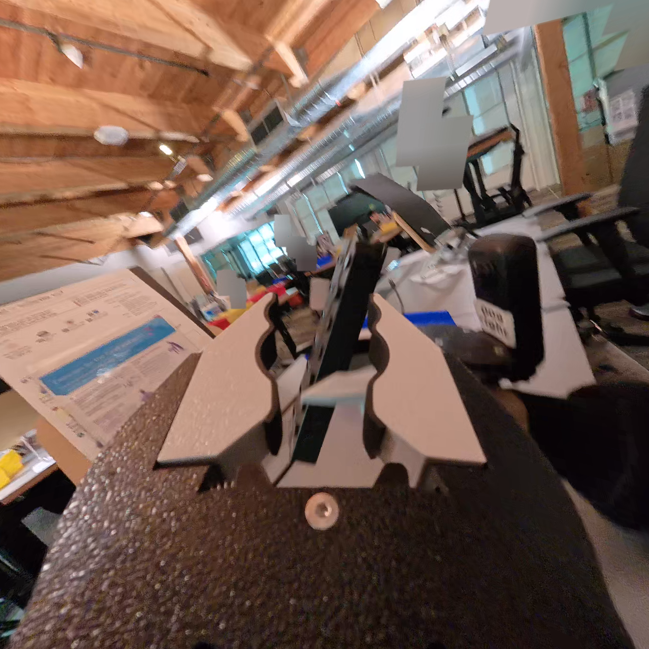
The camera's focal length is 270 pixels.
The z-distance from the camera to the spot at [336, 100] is 345.1 centimeters.
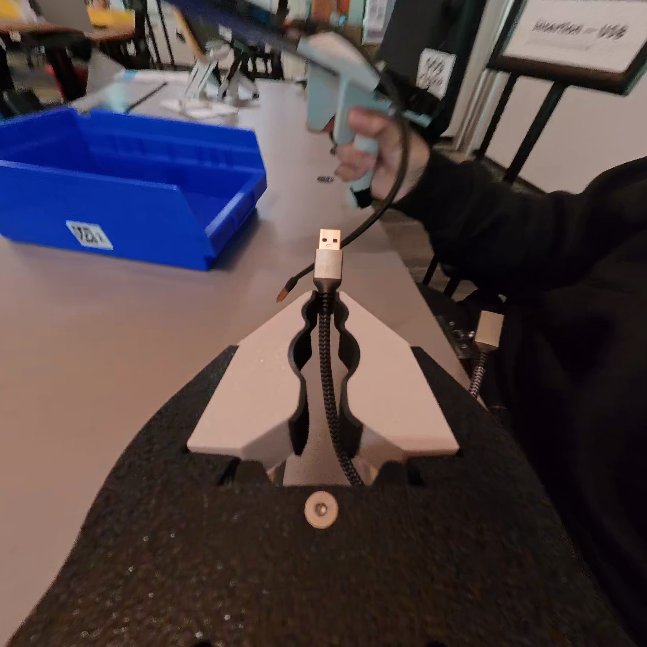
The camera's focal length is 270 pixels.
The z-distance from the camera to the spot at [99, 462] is 18.7 centimeters.
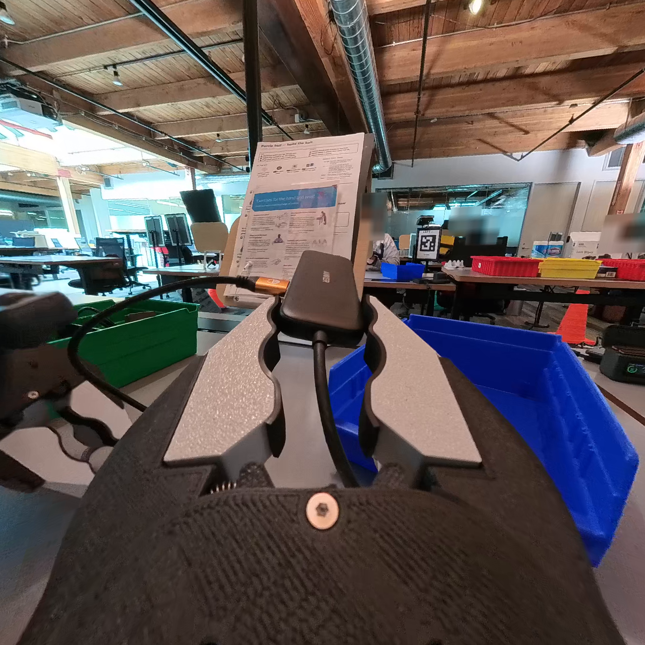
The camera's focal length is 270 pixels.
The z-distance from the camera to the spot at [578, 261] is 153.8 centimeters.
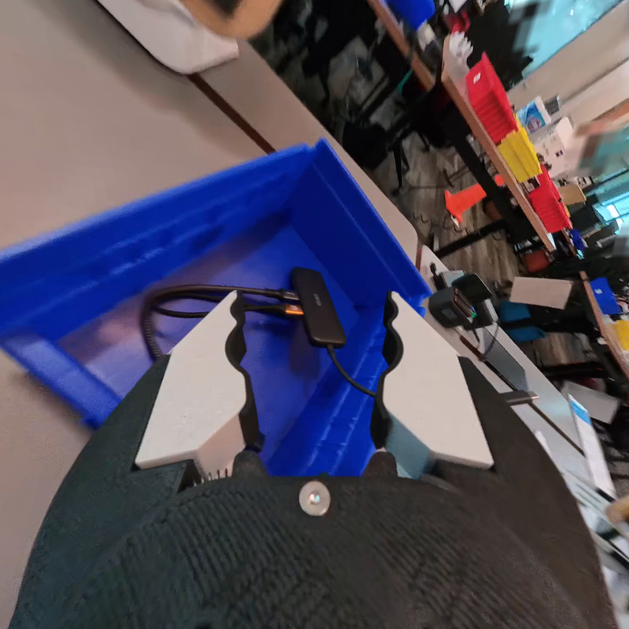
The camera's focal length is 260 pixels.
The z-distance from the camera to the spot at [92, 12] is 26.7 centimeters.
